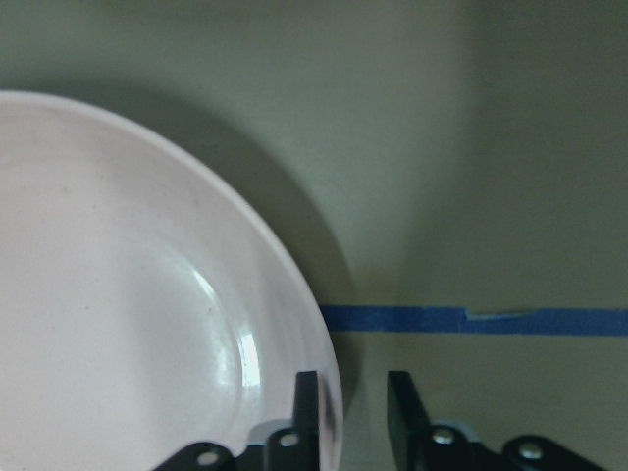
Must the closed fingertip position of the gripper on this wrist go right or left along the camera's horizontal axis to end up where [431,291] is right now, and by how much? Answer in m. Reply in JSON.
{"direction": "right", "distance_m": 0.027}

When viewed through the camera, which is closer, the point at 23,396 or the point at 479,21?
the point at 479,21

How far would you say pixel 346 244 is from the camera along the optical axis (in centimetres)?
15.6

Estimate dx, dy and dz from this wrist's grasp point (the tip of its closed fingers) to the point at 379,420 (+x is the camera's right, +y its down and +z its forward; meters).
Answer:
(0.011, 0.012, 0.011)

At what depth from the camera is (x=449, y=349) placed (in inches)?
6.33

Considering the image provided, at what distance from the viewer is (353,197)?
152 millimetres

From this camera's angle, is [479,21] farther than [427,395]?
No

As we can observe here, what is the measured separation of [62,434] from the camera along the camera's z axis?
7.06 inches

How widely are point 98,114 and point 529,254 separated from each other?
0.14 m

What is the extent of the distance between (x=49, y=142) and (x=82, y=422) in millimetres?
108

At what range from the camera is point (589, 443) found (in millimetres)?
163

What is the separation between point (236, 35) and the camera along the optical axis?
0.470 ft

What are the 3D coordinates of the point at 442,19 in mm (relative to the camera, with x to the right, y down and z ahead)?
(37, -65, 135)

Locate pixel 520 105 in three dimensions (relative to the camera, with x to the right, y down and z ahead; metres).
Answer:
(0.062, -0.040, 0.138)

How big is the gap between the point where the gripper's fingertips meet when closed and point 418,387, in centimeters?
2.5

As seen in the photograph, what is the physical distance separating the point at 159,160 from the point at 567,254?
13.2 centimetres

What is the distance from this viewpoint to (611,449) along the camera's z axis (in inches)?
6.38

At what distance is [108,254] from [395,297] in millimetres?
101

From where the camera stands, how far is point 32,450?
0.18 metres

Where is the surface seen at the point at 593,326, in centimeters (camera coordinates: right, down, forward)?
(9.3, 3.0, 15.2)

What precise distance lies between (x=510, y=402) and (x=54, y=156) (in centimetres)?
17.6

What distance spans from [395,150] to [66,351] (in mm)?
140

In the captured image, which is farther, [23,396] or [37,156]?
[23,396]

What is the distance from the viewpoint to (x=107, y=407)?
17.3cm

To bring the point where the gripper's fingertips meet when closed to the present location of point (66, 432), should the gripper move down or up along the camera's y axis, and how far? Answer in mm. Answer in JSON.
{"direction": "down", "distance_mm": 19}
